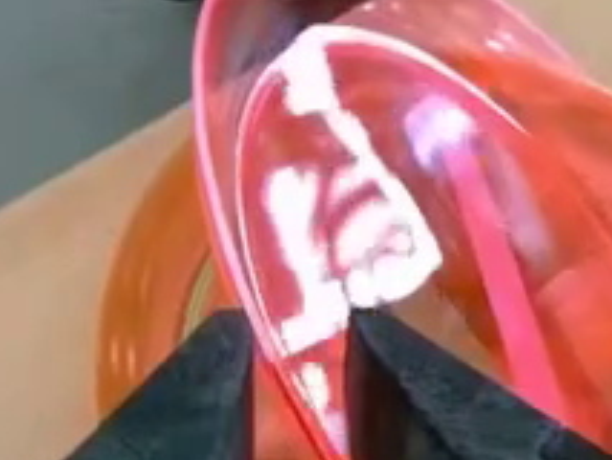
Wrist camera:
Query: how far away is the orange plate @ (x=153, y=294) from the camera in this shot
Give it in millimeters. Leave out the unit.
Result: 186
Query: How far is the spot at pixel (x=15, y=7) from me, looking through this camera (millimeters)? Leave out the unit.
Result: 1182
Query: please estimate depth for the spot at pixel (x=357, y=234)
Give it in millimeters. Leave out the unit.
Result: 198
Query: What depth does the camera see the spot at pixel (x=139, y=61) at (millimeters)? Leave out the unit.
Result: 1172
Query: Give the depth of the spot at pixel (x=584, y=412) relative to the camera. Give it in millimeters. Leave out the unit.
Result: 193
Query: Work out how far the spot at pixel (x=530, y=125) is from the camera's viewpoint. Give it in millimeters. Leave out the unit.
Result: 210
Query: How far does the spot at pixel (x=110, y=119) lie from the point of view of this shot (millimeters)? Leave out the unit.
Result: 1129
